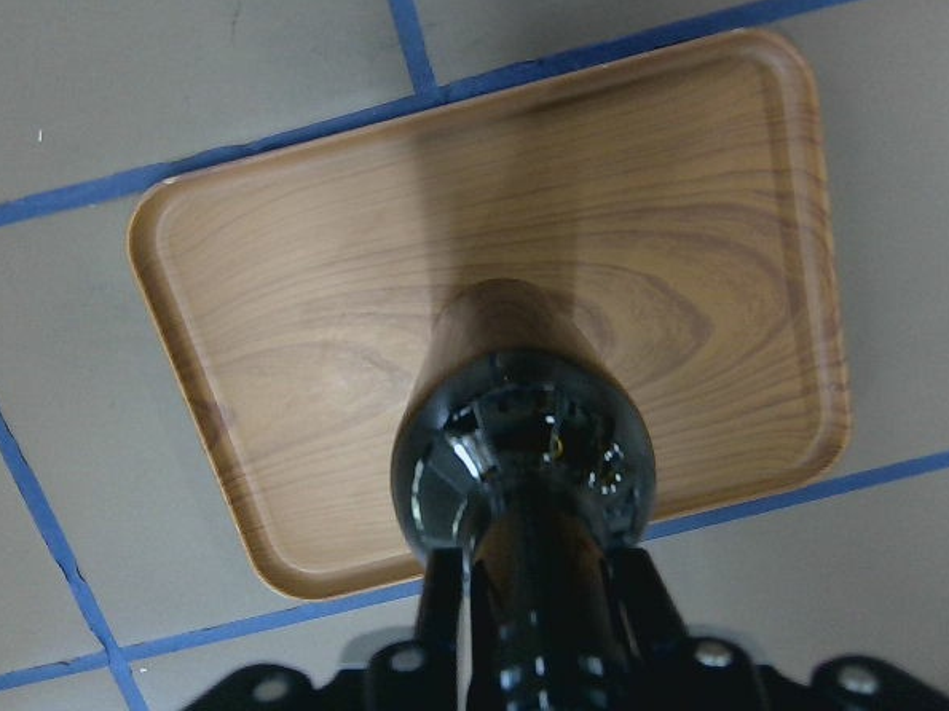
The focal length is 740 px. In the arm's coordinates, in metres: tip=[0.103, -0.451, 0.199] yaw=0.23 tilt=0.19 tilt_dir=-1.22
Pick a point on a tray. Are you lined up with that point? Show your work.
Tray: at (651, 185)
Going straight down, the gripper lands at: (495, 328)
Error right in the image ~ 0.071 m
Error up in the image ~ 0.068 m
Image right, in the arm's axes = (cos(yaw), sin(yaw)) = (cos(0.23), sin(0.23)) = (0.974, 0.228)
Image up, in the arm's axes = (-sin(yaw), cos(yaw)) = (-0.228, 0.974)
Move = error right * image right + error up * image up = 0.071 * (0.974, 0.228) + 0.068 * (-0.228, 0.974) = (0.054, 0.082) m
New position = tip + move = (0.103, -0.451) + (0.054, 0.082) = (0.157, -0.369) m
Distance to move = sqrt(0.054**2 + 0.082**2) = 0.098 m
Lined up (within 0.02 m)? 0.098 >= 0.02, so no
